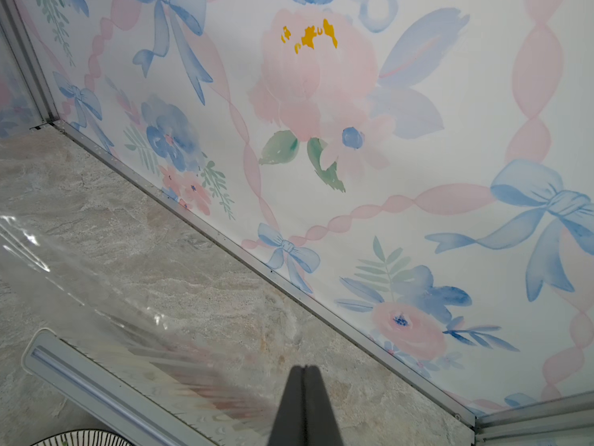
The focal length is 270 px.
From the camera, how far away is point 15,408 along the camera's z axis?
0.366 metres

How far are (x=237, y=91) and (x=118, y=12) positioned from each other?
9.14 inches

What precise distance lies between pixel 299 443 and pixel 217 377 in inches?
17.37

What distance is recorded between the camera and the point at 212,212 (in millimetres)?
607

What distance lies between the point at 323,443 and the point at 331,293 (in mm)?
506

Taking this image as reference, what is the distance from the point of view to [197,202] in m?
0.615

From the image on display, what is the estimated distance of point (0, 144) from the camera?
60.3cm

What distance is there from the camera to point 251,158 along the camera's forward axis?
18.42 inches

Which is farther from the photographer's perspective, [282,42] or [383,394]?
[383,394]

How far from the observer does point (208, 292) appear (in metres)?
0.523

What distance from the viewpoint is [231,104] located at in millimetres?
430

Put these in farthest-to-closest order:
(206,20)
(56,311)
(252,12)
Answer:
(56,311)
(206,20)
(252,12)

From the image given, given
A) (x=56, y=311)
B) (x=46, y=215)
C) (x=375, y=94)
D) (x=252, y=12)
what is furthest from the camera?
(x=46, y=215)

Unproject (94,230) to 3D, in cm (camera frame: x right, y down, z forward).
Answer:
(-38.8, 1.4, 53.9)

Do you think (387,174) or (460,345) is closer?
(387,174)

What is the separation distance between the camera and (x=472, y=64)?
0.257 metres

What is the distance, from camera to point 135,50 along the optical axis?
1.539 feet

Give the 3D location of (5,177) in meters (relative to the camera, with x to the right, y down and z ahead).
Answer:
(-0.571, -0.083, 0.560)

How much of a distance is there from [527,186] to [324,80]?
26.2cm

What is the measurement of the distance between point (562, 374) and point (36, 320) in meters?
0.803

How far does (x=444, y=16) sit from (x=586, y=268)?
30.8 centimetres

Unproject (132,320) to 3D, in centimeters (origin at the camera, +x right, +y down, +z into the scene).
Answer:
(-27.3, 15.1, 46.1)

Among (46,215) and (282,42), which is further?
(46,215)
